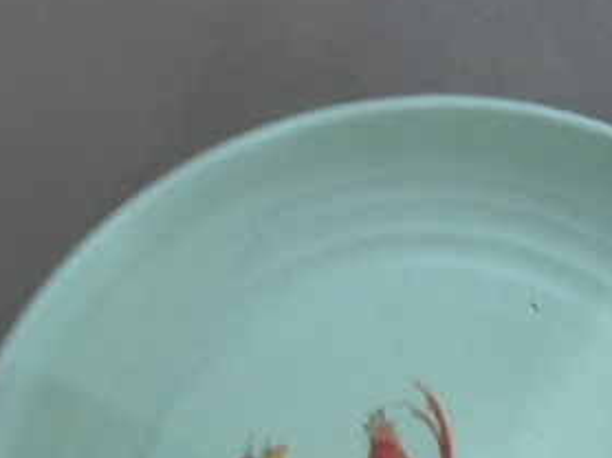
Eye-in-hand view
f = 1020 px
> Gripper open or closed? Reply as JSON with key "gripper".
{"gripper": "not visible"}
> Estimate the distance from the camera to the plate at pixel [474, 304]. Reply in plain English.
The depth is 0.259 m.
> The point at [366, 408] is how far from the camera? Reply in plain English.
Depth: 0.257 m.
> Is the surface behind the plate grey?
Yes, the surface behind the plate is grey.
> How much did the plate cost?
I can't tell the plate's price from the photo.
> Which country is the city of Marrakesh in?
Marrakesh is in Morocco.
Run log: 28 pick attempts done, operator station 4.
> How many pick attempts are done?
28 pick attempts are done.
